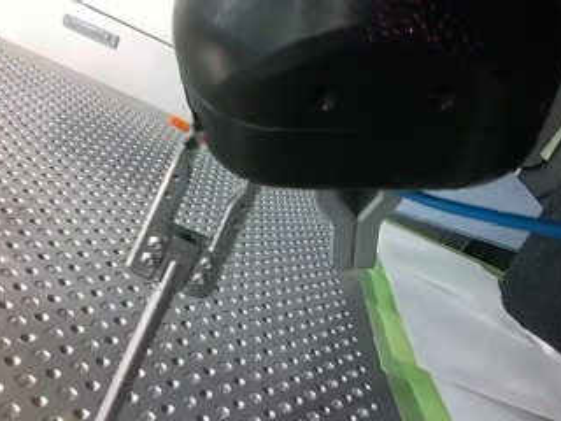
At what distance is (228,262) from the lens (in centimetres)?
47.0

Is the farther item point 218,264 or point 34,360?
point 34,360

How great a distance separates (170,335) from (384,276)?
33.0 cm

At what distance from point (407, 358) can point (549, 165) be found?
954 mm

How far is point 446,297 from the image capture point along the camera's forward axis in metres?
0.676

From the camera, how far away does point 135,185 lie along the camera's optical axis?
0.531m

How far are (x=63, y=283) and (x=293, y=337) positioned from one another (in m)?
0.165

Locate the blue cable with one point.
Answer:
(542, 227)

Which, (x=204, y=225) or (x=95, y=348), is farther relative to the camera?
(x=204, y=225)

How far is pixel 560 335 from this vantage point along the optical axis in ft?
2.398

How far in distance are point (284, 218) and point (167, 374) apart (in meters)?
0.345

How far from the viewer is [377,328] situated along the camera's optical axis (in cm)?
48.3

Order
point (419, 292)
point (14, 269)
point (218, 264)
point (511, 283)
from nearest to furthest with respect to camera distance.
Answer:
point (218, 264) < point (14, 269) < point (419, 292) < point (511, 283)

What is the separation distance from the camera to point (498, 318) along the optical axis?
0.727m

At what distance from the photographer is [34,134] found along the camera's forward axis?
53.1 cm

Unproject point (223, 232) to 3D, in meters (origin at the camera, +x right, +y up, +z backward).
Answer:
(-0.020, -0.008, -0.193)

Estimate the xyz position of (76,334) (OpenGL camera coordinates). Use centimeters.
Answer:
(-11.5, -7.0, -30.8)

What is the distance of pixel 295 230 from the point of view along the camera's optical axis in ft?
2.018

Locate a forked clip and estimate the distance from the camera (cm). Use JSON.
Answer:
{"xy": [172, 256], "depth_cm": 19.6}
